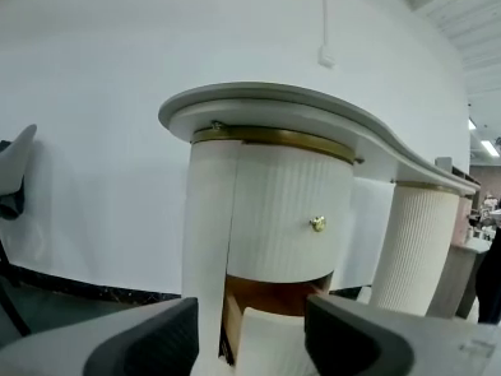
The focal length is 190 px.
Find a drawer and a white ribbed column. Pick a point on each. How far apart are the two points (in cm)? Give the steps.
Drawer: at (284, 186), depth ≈ 28.6 cm
White ribbed column: at (423, 214), depth ≈ 55.9 cm
Offset across the image ≈ 59.4 cm
Depth offset = 55.9 - 28.6 = 27.3 cm
Distance = √(offset across the image² + depth offset²) = √(59.4² + 27.3²) = 65.4 cm
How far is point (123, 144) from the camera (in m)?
0.676
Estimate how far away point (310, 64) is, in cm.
79.3
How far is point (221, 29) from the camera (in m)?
0.684
